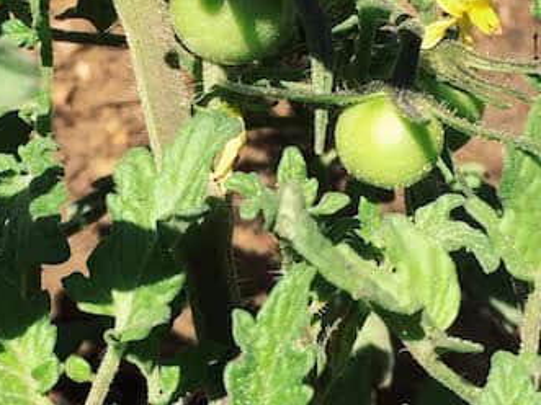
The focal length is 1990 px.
Question: how far between the tomato cluster at column 275, row 26 and the small green leaflet at column 141, row 224
Use cm. Format: JSON
Answer: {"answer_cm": 6.4}

